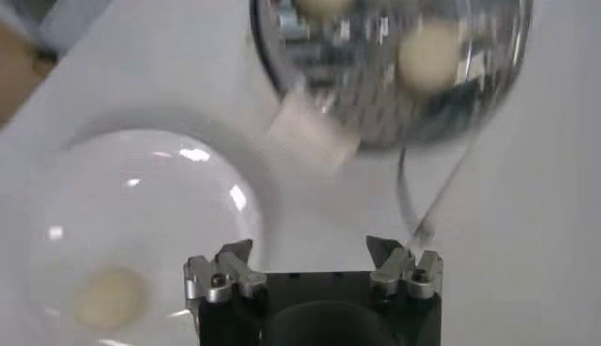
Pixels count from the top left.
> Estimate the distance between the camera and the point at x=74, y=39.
approximately 0.845 meters
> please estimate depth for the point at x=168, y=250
approximately 0.446 meters
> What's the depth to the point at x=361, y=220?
approximately 0.534 meters
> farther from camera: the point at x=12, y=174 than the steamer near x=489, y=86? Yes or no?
yes
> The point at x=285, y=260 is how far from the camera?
approximately 0.500 meters
